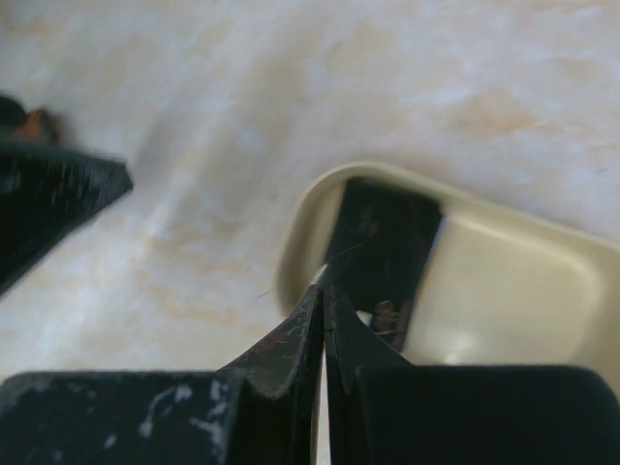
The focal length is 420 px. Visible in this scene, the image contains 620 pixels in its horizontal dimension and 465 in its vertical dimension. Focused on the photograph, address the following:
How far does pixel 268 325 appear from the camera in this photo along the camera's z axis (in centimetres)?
25.8

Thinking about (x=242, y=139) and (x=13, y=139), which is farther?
(x=242, y=139)

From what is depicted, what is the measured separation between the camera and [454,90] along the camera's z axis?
253 mm

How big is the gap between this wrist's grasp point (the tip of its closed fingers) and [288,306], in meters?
0.113

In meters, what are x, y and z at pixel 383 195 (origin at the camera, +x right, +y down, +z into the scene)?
(0.040, -0.020, 0.228)

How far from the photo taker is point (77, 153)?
5.17 inches

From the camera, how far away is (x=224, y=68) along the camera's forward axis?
0.890 feet

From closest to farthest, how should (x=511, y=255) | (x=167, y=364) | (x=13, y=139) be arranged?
(x=13, y=139) < (x=511, y=255) < (x=167, y=364)

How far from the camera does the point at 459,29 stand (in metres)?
0.255

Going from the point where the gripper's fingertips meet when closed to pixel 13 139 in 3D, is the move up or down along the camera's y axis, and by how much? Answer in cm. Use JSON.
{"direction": "up", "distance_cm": 4.6}

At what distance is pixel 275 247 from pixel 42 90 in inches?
7.41

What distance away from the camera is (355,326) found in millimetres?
103

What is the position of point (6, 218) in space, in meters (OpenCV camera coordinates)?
(-0.083, -0.004, 0.119)

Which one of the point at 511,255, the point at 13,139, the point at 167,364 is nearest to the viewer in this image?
the point at 13,139

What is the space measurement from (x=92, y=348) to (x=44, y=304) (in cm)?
4.3

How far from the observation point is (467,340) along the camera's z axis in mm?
242

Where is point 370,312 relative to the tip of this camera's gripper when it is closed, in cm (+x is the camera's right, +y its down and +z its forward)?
(2.7, 2.2, 7.6)

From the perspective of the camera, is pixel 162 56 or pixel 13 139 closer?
pixel 13 139

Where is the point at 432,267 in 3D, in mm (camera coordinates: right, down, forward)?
(74, 21, 248)

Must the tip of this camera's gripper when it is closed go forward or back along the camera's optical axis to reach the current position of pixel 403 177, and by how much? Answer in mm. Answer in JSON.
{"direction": "forward", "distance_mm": 79}

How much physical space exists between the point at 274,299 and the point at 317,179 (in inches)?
3.08

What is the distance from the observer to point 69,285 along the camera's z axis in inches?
10.82

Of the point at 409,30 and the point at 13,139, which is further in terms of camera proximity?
the point at 409,30

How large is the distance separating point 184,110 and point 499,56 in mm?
200

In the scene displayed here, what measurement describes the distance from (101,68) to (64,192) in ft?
0.625

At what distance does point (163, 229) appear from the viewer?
270mm

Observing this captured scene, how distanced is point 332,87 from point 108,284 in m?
0.188
